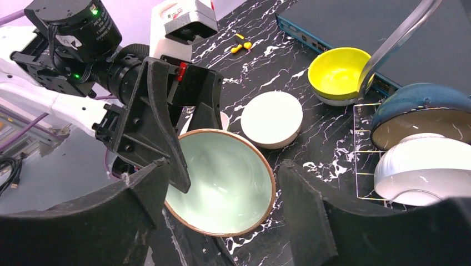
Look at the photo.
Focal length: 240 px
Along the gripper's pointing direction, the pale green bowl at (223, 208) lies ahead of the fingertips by 26 millimeters.
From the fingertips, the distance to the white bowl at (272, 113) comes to 349 millimeters.
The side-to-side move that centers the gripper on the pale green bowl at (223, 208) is 6 millimeters left.
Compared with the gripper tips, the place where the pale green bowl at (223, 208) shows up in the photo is lower.
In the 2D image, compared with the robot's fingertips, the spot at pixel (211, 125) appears higher.
